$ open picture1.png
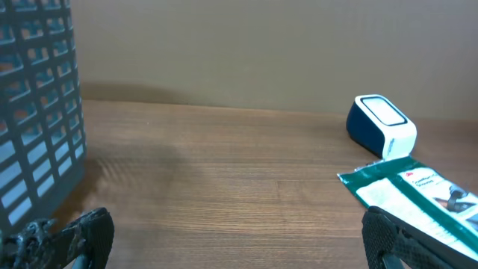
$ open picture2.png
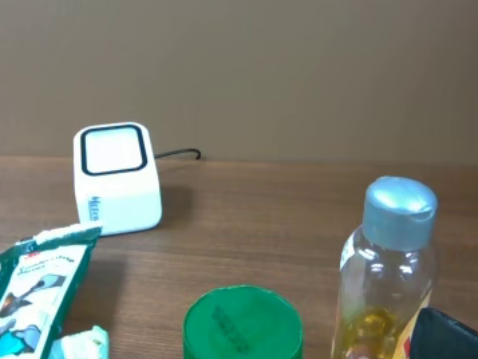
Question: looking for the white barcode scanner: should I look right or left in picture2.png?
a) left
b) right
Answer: a

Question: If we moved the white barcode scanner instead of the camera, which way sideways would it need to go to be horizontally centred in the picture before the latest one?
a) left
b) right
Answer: a

